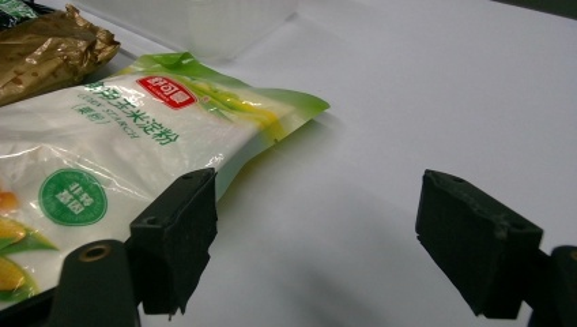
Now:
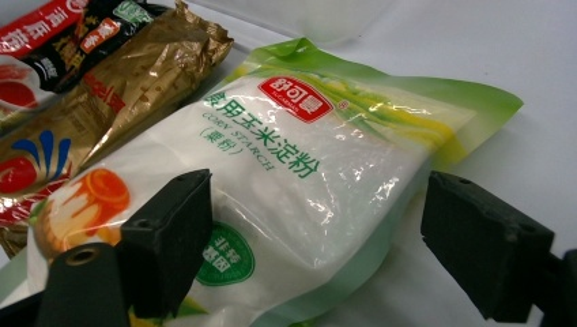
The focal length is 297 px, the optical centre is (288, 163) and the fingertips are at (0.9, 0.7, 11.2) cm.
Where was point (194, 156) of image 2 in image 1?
[61, 121]
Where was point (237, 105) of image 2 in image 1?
[114, 92]
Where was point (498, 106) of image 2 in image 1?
[312, 106]
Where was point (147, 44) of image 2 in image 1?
[27, 34]
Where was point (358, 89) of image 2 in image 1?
[218, 88]
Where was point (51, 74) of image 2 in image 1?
out of view
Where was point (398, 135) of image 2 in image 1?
[239, 118]
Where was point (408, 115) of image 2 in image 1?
[249, 106]
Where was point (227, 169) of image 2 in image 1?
[92, 133]
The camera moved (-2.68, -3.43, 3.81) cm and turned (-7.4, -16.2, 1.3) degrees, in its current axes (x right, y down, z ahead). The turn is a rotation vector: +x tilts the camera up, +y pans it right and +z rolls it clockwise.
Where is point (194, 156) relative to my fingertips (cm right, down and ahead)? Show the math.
Match in image 1: (61, 121)
Lens distortion: small
Without the rotation = (61, 121) rotated by (7.4, 16.2, -1.3) degrees = (168, 94)
Disparity in y = 94 − 156 = -62 px
Pixels from centre = 94 − 163 = -69 px
Depth = (focal length × move down − pixels from centre × move ahead) ÷ disparity = (297 × (-3.43) − (-69) × 3.81) ÷ (-62) = (-1018.71 − (-262.89)) ÷ (-62) = -755.82 ÷ (-62) = 12.2 cm
Right of the camera = (x − centre x) × depth ÷ focal length = (194 − 288) × 12.2 ÷ 297 = -3.9 cm
Down from the camera = (y − centre y) × depth ÷ focal length = (156 − 163) × 12.2 ÷ 297 = -0.3 cm
From the fingertips = (right, down, depth) − fingertips = (-3.9, -0.3, 12.2) − (0.9, 0.7, 11.2) = (-4.8, -1.0, 1.0) cm
Between the fingers? maybe
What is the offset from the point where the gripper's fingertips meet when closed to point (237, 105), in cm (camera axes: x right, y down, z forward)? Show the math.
Match in image 1: (114, 92)
Lens distortion: small
Without the rotation = (114, 92) rotated by (7.4, 16.2, -1.3) degrees = (207, 63)
Disparity in y = 63 − 105 = -42 px
Pixels from centre = 63 − 163 = -100 px
Depth = (focal length × move down − pixels from centre × move ahead) ÷ disparity = (297 × (-3.43) − (-100) × 3.81) ÷ (-42) = (-1018.71 − (-381)) ÷ (-42) = -637.71 ÷ (-42) = 15.2 cm
Right of the camera = (x − centre x) × depth ÷ focal length = (237 − 288) × 15.2 ÷ 297 = -2.6 cm
Down from the camera = (y − centre y) × depth ÷ focal length = (105 − 163) × 15.2 ÷ 297 = -3.0 cm
From the fingertips = (right, down, depth) − fingertips = (-2.6, -3.0, 15.2) − (0.9, 0.7, 11.2) = (-3.5, -3.7, 4.0) cm
Between the fingers? no
